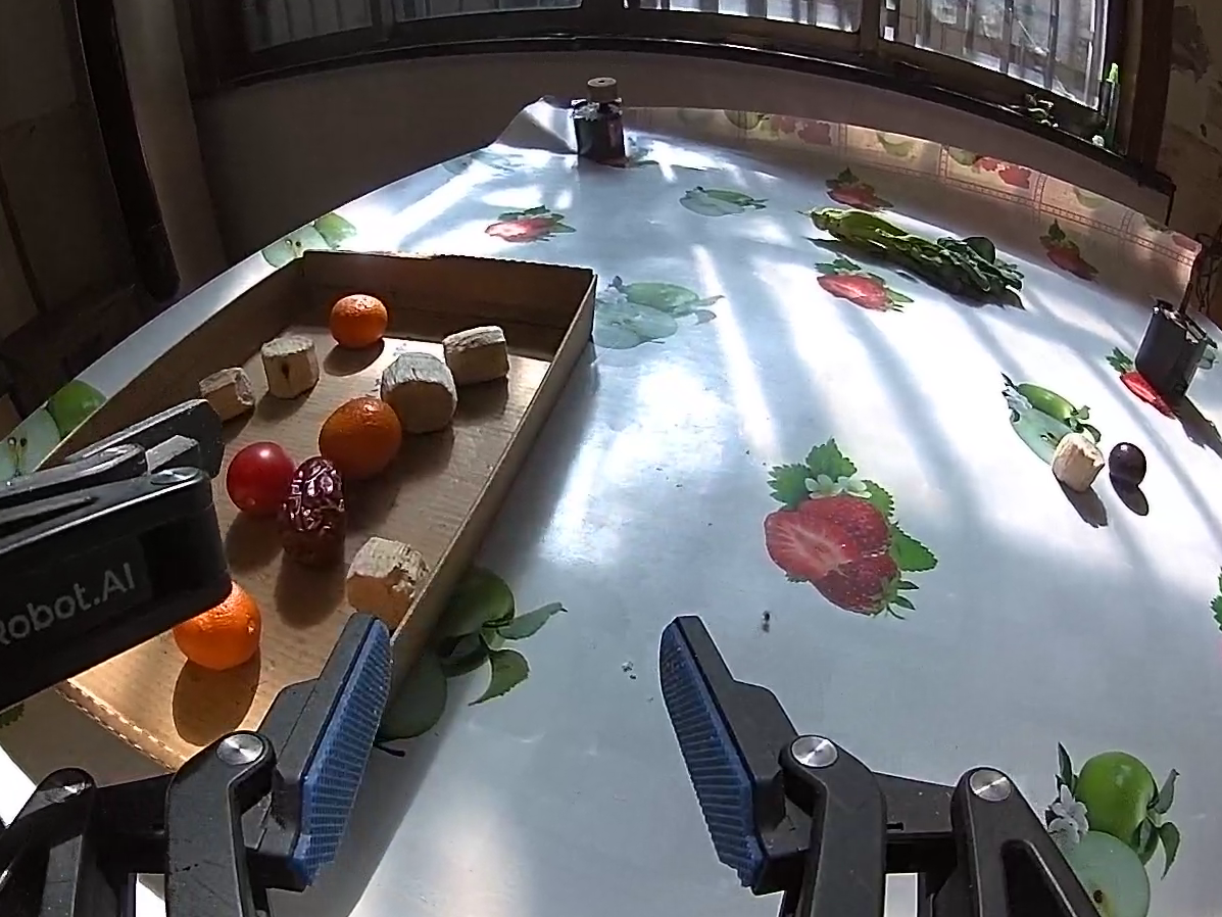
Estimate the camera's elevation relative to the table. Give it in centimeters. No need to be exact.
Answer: 18
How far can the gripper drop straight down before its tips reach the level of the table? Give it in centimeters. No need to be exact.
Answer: 7
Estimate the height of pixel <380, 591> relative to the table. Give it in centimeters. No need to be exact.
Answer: 2
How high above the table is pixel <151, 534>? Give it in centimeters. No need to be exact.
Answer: 12
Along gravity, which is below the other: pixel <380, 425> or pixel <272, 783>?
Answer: pixel <380, 425>
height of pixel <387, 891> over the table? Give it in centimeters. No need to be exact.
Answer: 0
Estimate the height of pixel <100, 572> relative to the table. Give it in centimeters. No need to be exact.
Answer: 13
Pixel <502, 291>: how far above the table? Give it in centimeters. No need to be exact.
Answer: 2
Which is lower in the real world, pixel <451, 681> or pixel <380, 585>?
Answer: pixel <451, 681>
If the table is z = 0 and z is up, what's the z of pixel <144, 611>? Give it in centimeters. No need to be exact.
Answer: 12
